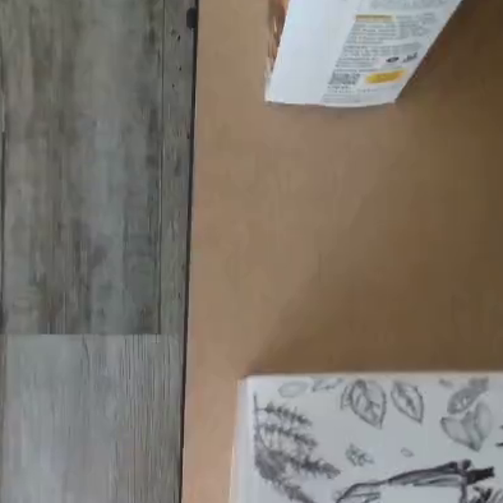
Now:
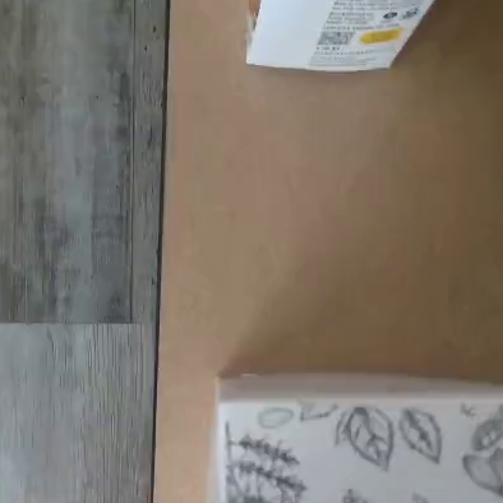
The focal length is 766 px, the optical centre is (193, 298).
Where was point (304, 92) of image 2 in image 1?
[317, 125]
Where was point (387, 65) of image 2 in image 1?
[391, 101]
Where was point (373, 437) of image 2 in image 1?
[370, 403]
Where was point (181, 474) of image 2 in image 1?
[207, 468]
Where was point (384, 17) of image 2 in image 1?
[387, 61]
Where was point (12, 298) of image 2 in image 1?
[50, 311]
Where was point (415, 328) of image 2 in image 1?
[419, 337]
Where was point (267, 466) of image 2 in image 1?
[286, 426]
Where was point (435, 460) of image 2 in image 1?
[419, 421]
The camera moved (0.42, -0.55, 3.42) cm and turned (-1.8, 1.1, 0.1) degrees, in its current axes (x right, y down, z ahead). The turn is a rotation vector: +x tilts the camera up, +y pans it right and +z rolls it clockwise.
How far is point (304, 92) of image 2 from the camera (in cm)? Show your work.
In image 1: (317, 125)
Lens distortion: small
Corrected for the turn = (317, 125) rotated by (1.8, -1.1, -0.1) degrees = (303, 100)
Parallax in y = 100 − 92 = 8 px, too small to triangulate
Depth ≈ 30.9 cm
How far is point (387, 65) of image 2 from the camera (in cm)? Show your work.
In image 1: (391, 101)
Lens distortion: small
Corrected for the turn = (391, 101) rotated by (1.8, -1.1, -0.1) degrees = (377, 76)
Parallax in y = 76 − 65 = 11 px
Pixels from centre = 76 − 298 = -222 px
Depth = (focal length × move down − pixels from centre × move ahead) ÷ parallax = (766 × (-0.55) − (-222) × 3.42) ÷ 11 = (-421.3 − (-759.24)) ÷ 11 = 337.94 ÷ 11 = 30.7 cm
